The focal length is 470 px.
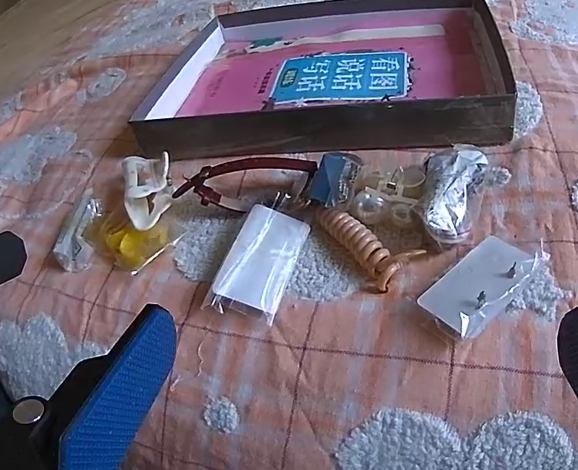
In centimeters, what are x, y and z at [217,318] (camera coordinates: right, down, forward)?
(-4.3, 5.0, 27.7)

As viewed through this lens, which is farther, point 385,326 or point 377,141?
point 377,141

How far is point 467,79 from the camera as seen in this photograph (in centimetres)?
37.1

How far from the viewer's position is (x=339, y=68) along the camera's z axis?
419 mm

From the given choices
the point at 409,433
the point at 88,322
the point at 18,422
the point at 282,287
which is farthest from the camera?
the point at 88,322

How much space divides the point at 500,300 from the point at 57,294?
0.30m

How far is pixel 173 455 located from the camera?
253mm

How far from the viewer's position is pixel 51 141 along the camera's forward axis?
46.9 cm

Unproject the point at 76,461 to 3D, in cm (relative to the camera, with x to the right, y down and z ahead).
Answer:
(-4.1, 4.3, 7.4)

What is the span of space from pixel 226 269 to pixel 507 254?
162 mm

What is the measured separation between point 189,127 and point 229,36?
0.747ft

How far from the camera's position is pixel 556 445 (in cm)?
18.6

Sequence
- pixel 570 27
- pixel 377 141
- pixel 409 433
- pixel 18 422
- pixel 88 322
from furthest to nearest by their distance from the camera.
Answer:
pixel 570 27, pixel 377 141, pixel 88 322, pixel 409 433, pixel 18 422

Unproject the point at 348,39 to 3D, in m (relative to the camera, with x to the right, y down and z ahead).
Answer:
(0.060, -0.208, 0.472)

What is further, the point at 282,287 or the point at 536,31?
the point at 536,31

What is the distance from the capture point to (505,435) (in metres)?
0.20

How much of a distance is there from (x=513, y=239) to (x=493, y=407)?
0.10 meters

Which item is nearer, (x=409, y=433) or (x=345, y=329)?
(x=409, y=433)

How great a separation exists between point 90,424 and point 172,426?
193mm

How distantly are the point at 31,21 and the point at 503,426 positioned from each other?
1306 millimetres

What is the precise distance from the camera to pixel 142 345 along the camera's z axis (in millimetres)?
104

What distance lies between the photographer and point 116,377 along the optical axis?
9.2cm

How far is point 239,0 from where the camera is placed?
0.61m
